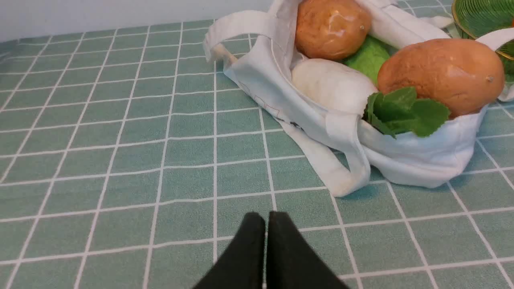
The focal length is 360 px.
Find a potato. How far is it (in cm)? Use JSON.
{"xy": [332, 20], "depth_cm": 33.3}
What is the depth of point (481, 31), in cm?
45.3
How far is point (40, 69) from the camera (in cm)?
44.6
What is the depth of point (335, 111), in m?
0.282
